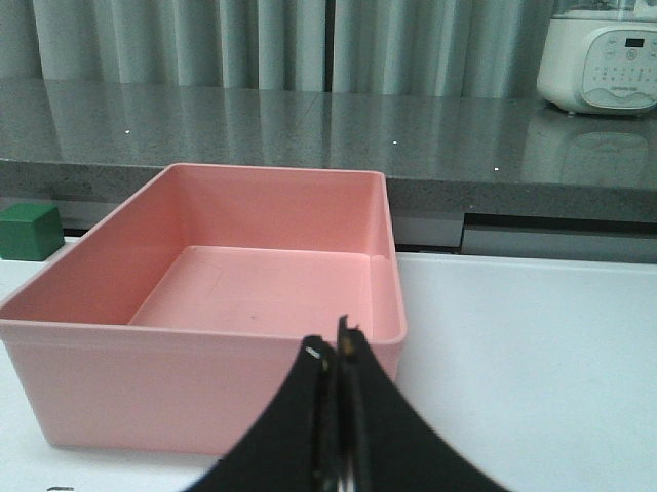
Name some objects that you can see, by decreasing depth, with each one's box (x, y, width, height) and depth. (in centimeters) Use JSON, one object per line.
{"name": "gray curtain", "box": [0, 0, 552, 97], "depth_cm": 114.5}
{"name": "green block", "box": [0, 203, 64, 58], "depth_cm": 55.2}
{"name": "pink plastic bin", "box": [0, 164, 405, 290], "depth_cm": 45.8}

